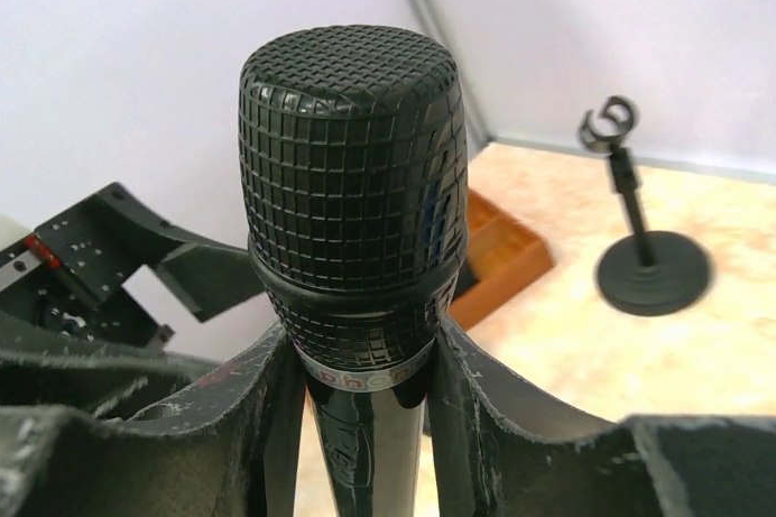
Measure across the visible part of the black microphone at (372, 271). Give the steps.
Real size ≈ 3.9 cm
Edges: (259, 274), (458, 269)
Size in the image = √((458 − 259)² + (274 − 269)²) = 199 px
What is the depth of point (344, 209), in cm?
7.8
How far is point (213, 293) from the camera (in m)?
0.290
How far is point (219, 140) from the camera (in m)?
0.688
